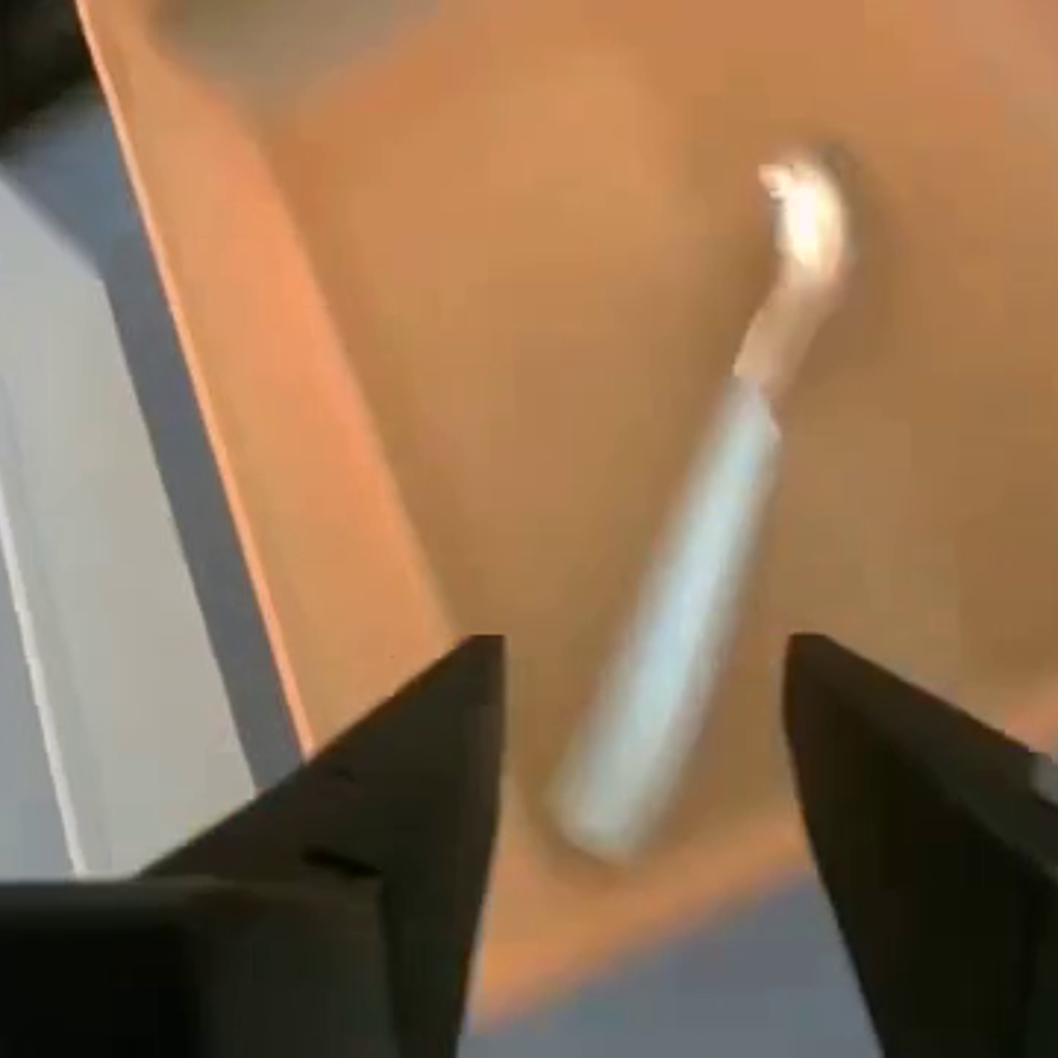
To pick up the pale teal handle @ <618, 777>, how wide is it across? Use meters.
0.020 meters
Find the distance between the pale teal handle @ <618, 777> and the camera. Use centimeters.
19.8 centimeters
